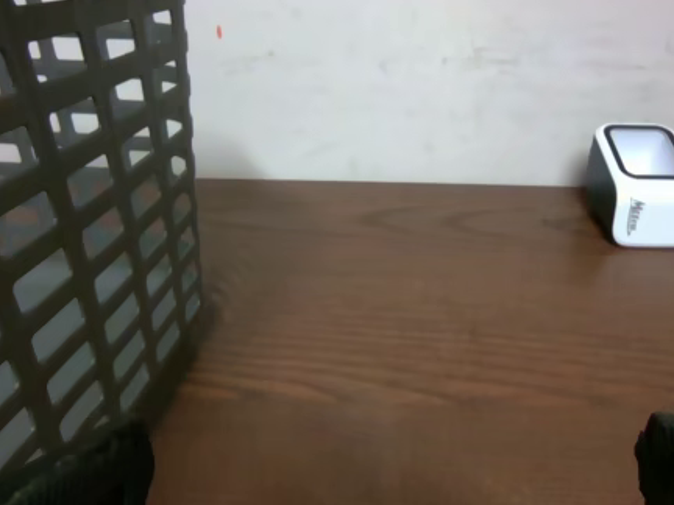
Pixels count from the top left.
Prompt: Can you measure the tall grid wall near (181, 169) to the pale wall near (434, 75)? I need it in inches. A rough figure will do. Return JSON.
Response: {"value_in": 14}

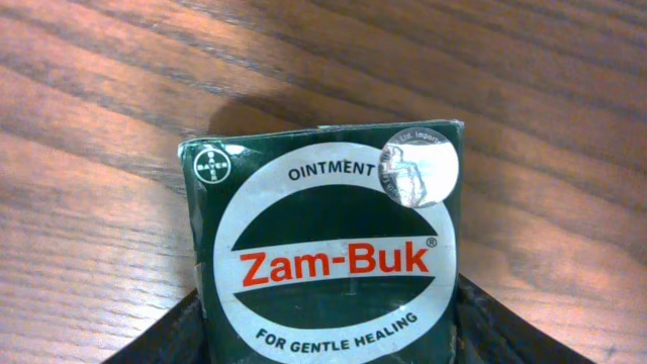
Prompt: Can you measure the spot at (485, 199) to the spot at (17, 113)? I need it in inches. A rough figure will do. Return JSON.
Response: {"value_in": 5}

